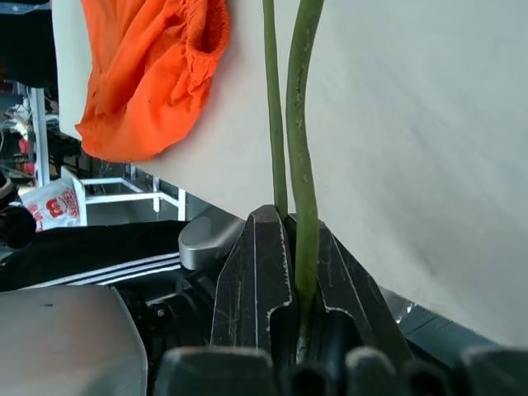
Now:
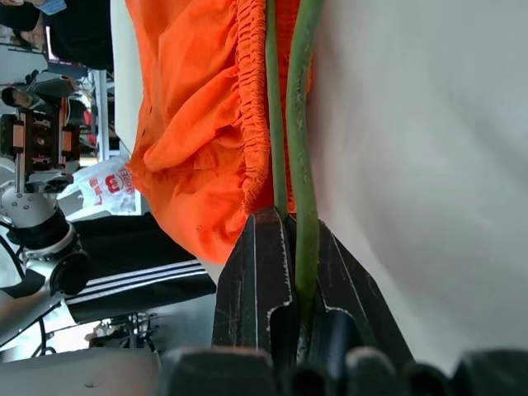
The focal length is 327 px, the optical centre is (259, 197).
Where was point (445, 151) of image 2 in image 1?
out of view
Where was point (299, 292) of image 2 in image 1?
on the gripper
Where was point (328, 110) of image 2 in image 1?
out of view
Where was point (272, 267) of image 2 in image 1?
on the gripper
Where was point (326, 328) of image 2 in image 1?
on the gripper
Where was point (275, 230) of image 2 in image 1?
on the gripper
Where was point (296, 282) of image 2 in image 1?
on the gripper
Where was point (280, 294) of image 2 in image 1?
on the gripper
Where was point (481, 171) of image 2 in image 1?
out of view
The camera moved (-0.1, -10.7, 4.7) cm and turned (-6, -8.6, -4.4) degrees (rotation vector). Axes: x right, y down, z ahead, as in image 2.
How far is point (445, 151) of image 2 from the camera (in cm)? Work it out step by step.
In image 1: out of view, so can't triangulate
Estimated depth ≈ 9.2 cm
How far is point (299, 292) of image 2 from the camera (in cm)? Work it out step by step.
In image 1: it moves with the camera, so can't triangulate
Estimated depth ≈ 6.5 cm
